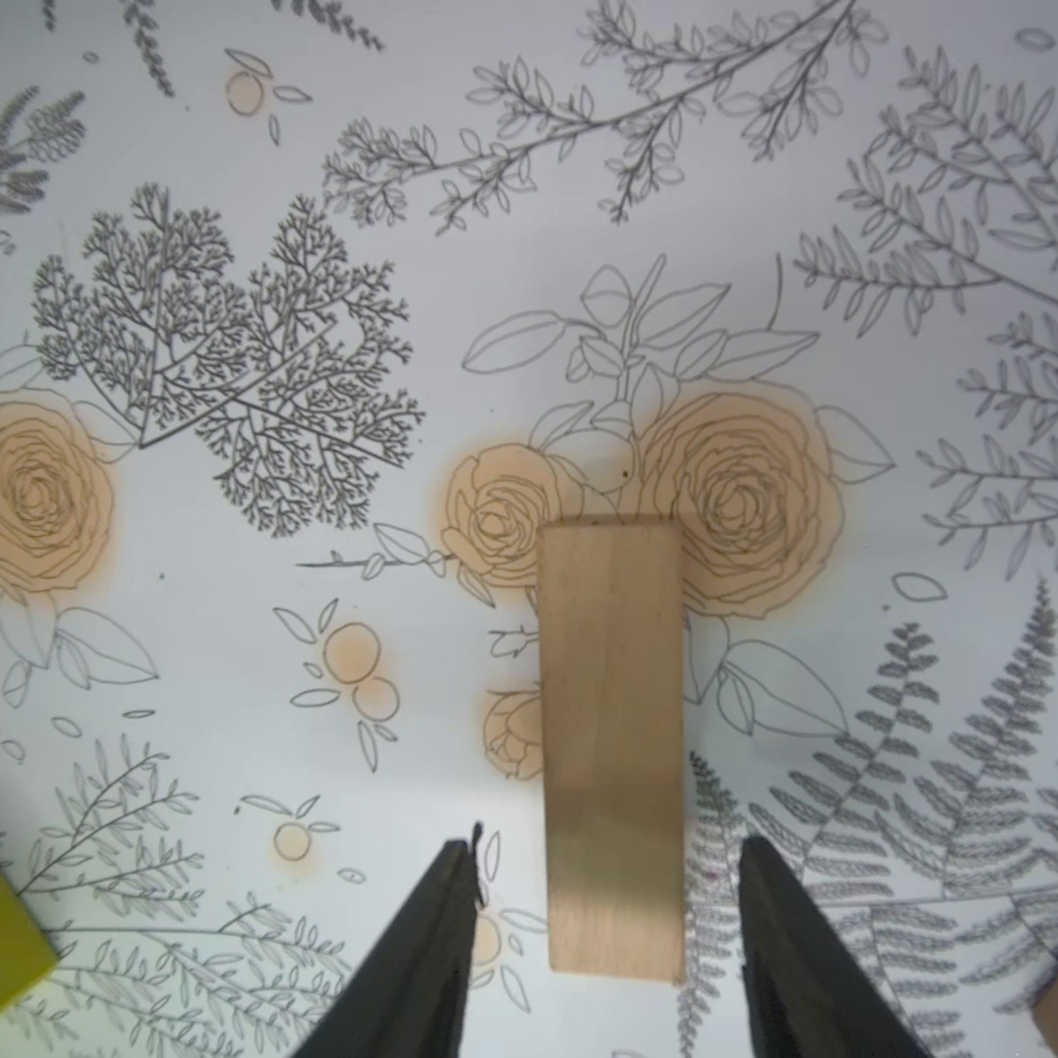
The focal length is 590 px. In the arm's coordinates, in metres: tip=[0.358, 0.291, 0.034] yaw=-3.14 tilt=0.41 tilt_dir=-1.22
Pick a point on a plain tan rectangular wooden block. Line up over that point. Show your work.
Plain tan rectangular wooden block: at (610, 585)
Where the gripper would land: (609, 838)
Offset right in the image ≈ -0.001 m
Offset up in the image ≈ 0.041 m
Image right, in the arm's axes = (cos(yaw), sin(yaw)) = (cos(-3.14), sin(-3.14)) = (-1.000, -0.002)
Image up, in the arm's axes = (-sin(yaw), cos(yaw)) = (0.002, -1.000)
Move = offset right × image right + offset up × image up = -0.001 × (-1.000, -0.002) + 0.041 × (0.002, -1.000) = (0.001, -0.041) m
Goal = tip + move = (0.358, 0.291) + (0.001, -0.041) = (0.359, 0.250) m
Length of the move = √(0.001² + (-0.041)²) = 0.041 m
Lined up already (within 0.02 m)? 0.041 ≥ 0.02, so no
